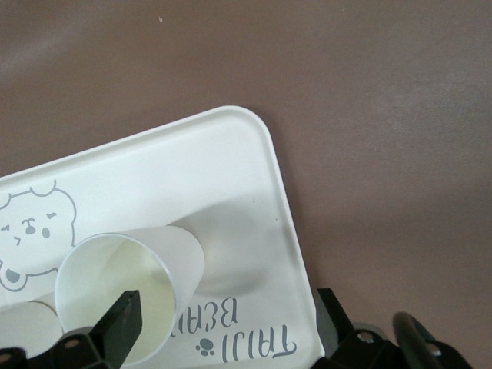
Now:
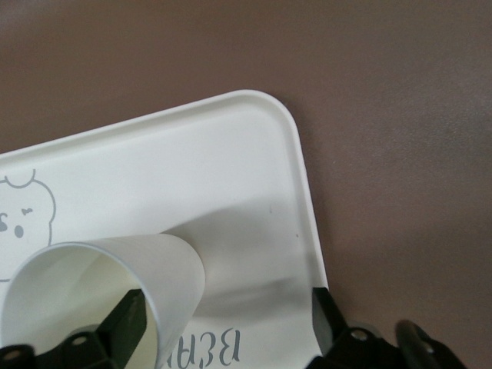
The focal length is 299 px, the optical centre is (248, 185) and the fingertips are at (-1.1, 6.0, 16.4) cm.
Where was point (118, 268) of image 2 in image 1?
[136, 253]
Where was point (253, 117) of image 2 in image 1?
[235, 127]
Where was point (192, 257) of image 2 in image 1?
[193, 244]
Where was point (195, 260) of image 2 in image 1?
[196, 246]
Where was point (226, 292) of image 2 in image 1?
[222, 269]
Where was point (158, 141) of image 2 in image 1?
[158, 150]
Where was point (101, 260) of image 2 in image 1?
[122, 247]
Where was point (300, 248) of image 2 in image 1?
[279, 228]
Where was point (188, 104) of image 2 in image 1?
[181, 120]
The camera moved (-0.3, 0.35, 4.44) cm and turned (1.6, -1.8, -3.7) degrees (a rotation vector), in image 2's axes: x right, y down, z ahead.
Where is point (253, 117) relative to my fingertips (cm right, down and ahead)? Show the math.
Match in image 1: (235, 127)
Lens distortion: small
With the camera's turn undone = (235, 127) rotated by (-1.6, 1.8, 3.7) degrees = (248, 135)
Disparity in y = 135 - 117 = 18 px
Pixels from centre = 135 - 185 = -50 px
Depth = (focal length * move down - pixels from centre * move ahead) / disparity = (299 * 0.35 - (-50) * 4.44) / 18 = (104.65 - (-222)) / 18 = 326.65 / 18 = 18.1 cm
Right of the camera = (x - centre x) * depth / focal length = (253 - 248) * 18.1 / 299 = 0.3 cm
Down from the camera = (y - centre y) * depth / focal length = (117 - 185) * 18.1 / 299 = -4.1 cm
From the fingertips = (right, down, depth) - fingertips = (0.3, -4.1, 18.1) - (-1.1, 6.0, 16.4) = (1.4, -10.1, 1.7) cm
Would the fingertips close on that exact spot? no
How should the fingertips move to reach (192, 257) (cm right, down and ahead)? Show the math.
Match in image 1: (193, 244)
Lens distortion: small
With the camera's turn undone = (193, 244) rotated by (-1.6, 1.8, 3.7) degrees = (198, 249)
Disparity in y = 249 - 257 = -8 px, too small to triangulate
Estimated depth: about 17.5 cm
Right of the camera = (x - centre x) * depth / focal length = (192 - 248) * 17.5 / 299 = -3.3 cm
Down from the camera = (y - centre y) * depth / focal length = (257 - 185) * 17.5 / 299 = 4.2 cm
From the fingertips = (right, down, depth) - fingertips = (-3.3, 4.2, 17.5) - (-1.1, 6.0, 16.4) = (-2.2, -1.8, 1.1) cm
Would the fingertips close on that exact spot? maybe
